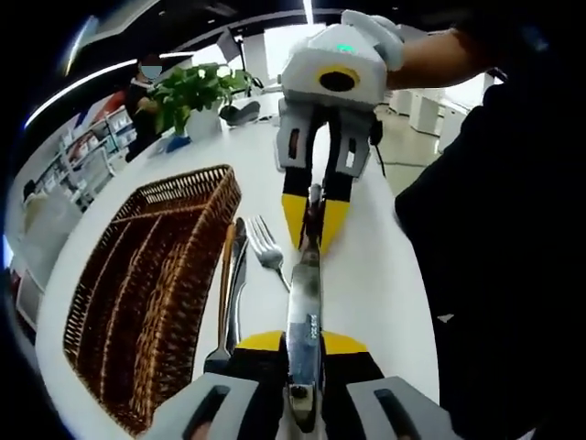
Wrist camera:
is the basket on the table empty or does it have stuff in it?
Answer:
the basket is empty.
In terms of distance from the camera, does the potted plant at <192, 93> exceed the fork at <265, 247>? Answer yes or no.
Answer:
Yes.
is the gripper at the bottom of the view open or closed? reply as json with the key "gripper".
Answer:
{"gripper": "closed"}
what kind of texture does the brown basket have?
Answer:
it has a woven wicker texture.
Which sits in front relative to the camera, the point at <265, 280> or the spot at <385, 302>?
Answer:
The spot at <385, 302>.
